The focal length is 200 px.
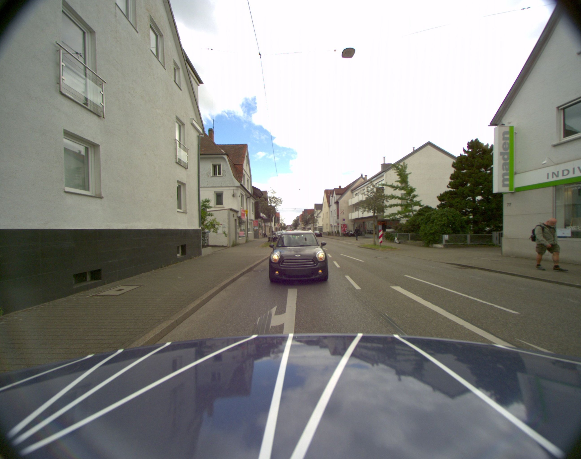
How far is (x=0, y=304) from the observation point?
11.5 feet

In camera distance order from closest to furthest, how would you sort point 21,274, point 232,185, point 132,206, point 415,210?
point 21,274
point 132,206
point 232,185
point 415,210

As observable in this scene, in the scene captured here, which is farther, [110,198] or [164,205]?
[164,205]

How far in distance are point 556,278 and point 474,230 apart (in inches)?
356

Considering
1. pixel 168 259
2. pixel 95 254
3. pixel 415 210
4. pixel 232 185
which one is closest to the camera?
pixel 95 254

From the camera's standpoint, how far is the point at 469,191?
47.3ft

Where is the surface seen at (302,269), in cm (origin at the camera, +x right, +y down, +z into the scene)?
(30, 103, 561)

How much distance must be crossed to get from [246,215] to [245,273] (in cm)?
1884

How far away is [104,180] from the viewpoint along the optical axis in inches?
218

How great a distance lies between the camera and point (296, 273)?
18.9 feet

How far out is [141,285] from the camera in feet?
19.7

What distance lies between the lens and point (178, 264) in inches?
363

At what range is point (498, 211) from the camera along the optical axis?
1420 cm

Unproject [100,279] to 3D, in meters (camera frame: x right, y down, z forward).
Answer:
(-5.04, 1.25, 5.36)

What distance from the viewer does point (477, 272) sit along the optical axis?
25.4 feet

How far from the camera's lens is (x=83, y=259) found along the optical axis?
4.91 metres

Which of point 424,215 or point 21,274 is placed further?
point 424,215

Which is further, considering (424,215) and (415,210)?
(415,210)

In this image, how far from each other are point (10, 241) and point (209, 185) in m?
17.8

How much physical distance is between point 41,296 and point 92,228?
1736 mm

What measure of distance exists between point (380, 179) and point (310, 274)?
92.0 feet

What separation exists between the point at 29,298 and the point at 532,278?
42.3 ft

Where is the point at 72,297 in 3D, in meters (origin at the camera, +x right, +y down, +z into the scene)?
(-4.97, 1.48, 4.63)
